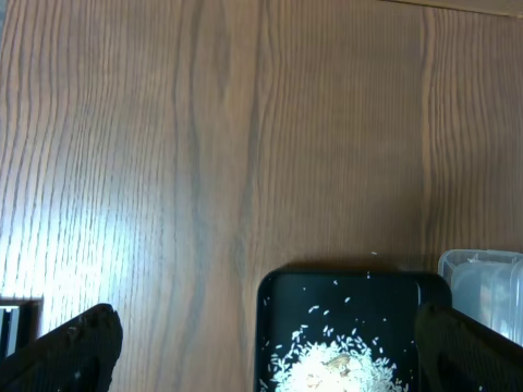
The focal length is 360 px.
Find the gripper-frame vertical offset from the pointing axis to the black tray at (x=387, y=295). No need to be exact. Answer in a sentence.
Move the gripper 7 inches down.
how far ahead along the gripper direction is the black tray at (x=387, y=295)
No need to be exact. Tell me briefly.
9 inches.
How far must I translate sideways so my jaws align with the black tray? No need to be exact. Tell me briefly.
For the black tray: 5 inches to the right.
